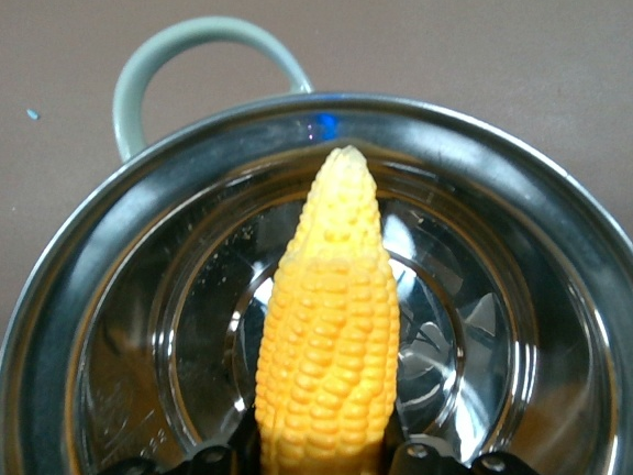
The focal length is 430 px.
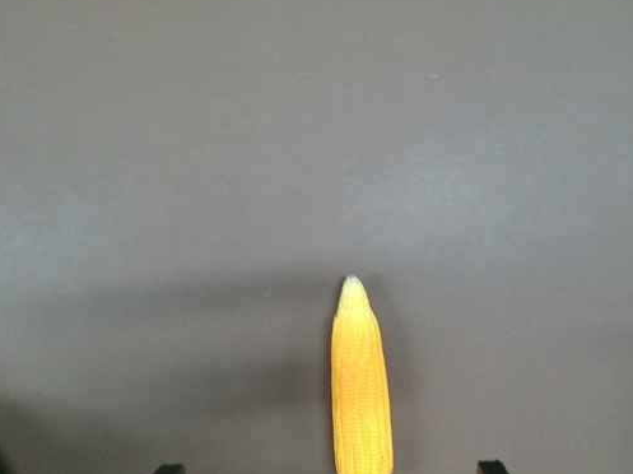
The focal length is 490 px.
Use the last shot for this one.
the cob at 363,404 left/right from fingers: Right 11 millimeters
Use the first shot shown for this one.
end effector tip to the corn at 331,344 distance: 59 millimeters
